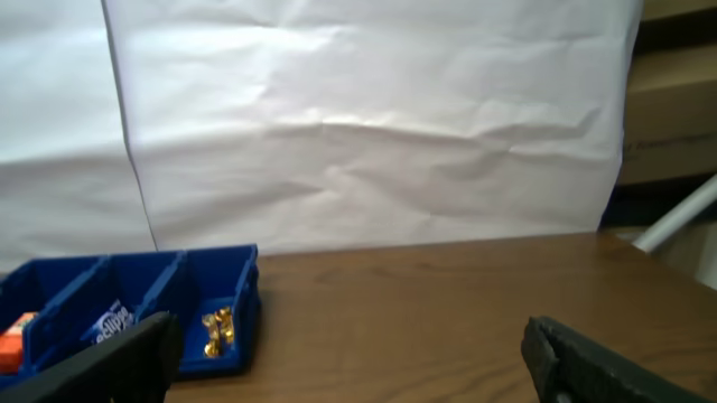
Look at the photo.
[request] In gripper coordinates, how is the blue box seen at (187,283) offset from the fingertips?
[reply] Left by 222 mm, down by 237 mm, forward by 287 mm.
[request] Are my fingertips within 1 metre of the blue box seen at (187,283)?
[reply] Yes.
